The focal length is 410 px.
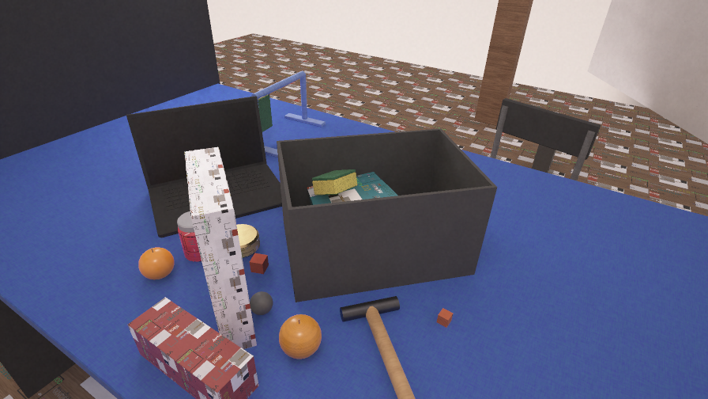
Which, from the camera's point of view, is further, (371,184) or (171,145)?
(171,145)

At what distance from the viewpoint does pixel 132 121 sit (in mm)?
1012

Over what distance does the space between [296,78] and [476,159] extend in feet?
2.12

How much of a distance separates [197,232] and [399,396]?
0.39 metres

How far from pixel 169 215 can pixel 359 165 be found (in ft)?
1.56

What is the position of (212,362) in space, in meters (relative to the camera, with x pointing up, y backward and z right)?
(-0.237, -0.596, -0.206)

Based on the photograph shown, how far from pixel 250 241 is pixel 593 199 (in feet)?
3.02

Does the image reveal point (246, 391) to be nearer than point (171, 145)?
Yes

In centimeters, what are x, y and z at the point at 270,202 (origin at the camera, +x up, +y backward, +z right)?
(-0.7, -105.5, -21.4)

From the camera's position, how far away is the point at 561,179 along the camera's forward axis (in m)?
1.21

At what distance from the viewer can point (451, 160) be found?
90.7 centimetres

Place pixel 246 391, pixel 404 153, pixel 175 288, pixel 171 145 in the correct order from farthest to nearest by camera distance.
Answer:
pixel 171 145 → pixel 404 153 → pixel 175 288 → pixel 246 391

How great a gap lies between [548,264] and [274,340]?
1.996ft

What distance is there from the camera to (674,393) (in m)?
0.66

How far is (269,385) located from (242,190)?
569mm

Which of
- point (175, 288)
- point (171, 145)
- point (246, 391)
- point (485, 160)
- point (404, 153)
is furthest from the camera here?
point (485, 160)

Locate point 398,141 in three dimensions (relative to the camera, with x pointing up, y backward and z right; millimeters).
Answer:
(134, -944, 103)

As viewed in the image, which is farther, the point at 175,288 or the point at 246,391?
the point at 175,288

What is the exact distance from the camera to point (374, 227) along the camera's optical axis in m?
0.74

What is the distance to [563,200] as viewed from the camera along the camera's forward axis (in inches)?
44.07

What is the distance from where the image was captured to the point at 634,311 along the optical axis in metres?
0.80

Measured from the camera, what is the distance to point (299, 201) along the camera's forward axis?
973mm

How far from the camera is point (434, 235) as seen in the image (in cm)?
78.2
